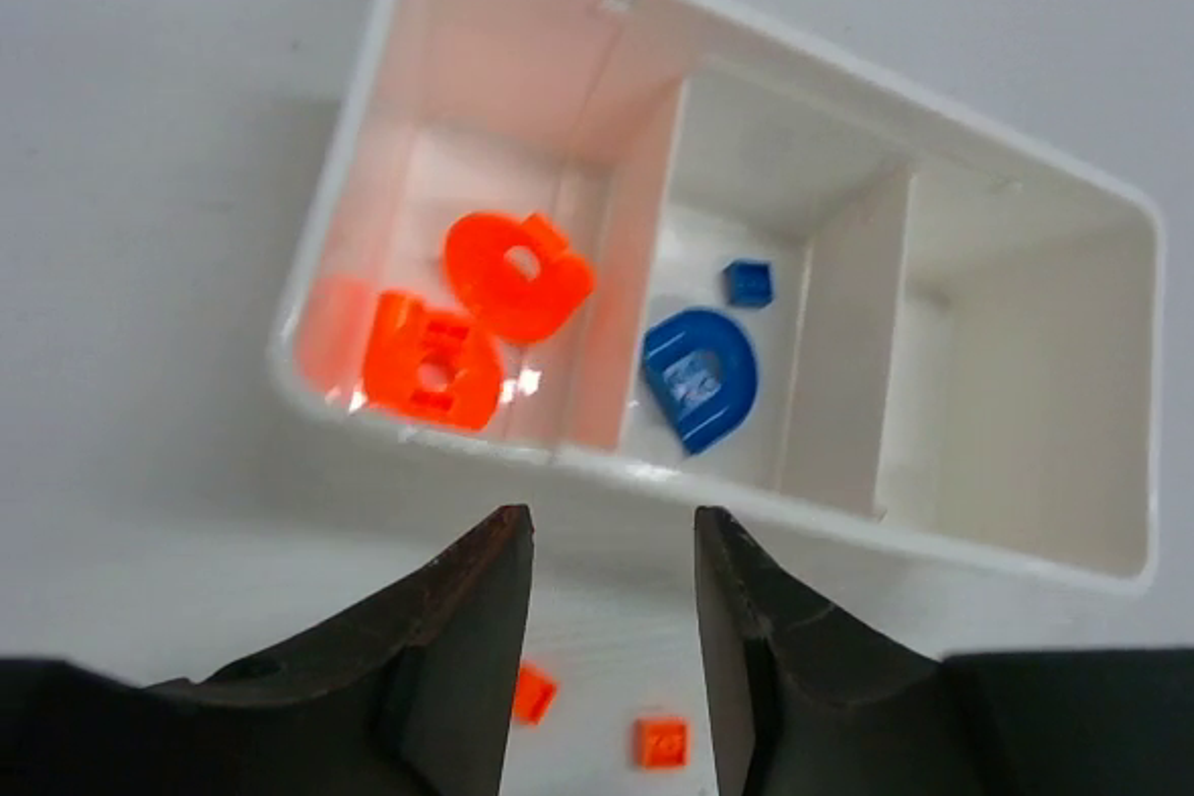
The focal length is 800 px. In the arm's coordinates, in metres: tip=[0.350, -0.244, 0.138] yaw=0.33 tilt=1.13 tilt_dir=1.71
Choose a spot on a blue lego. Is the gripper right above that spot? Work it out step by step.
Blue lego: at (697, 358)
Where the gripper would land: (500, 557)
Error right in the picture ≈ 0.064 m
Error up in the picture ≈ 0.070 m
Picture right, in the arm's axes = (cos(yaw), sin(yaw)) = (cos(0.33), sin(0.33)) = (0.946, 0.324)
Picture up, in the arm's axes = (-sin(yaw), cos(yaw)) = (-0.324, 0.946)
Move = error right × picture right + error up × picture up = 0.064 × (0.946, 0.324) + 0.070 × (-0.324, 0.946) = (0.038, 0.087) m
Goal = tip + move = (0.350, -0.244) + (0.038, 0.087) = (0.388, -0.157) m
Distance to move = √(0.038² + 0.087²) = 0.095 m
Lined up (within 0.02 m)? 0.095 ≥ 0.02, so no
